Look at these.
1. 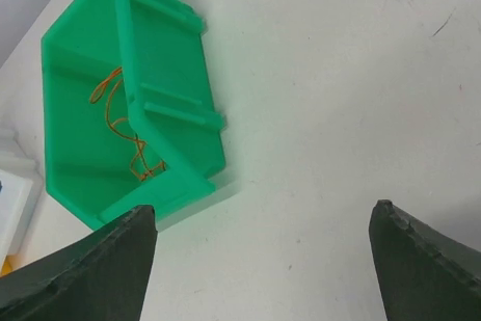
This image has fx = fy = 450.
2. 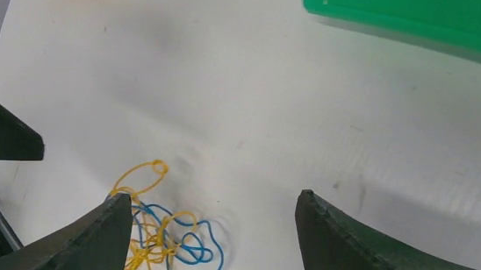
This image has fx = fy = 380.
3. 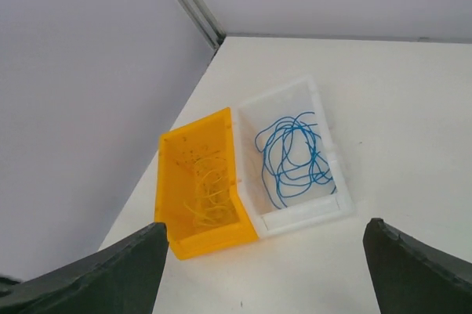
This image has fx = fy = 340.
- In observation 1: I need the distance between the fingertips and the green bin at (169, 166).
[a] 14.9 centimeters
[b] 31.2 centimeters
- a
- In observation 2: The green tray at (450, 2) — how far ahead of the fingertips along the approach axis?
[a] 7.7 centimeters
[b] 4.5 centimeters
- a
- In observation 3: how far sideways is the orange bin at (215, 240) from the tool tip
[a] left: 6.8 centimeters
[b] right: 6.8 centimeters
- a
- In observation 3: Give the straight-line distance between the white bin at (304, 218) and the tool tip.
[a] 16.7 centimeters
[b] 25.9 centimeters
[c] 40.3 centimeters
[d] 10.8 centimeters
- b
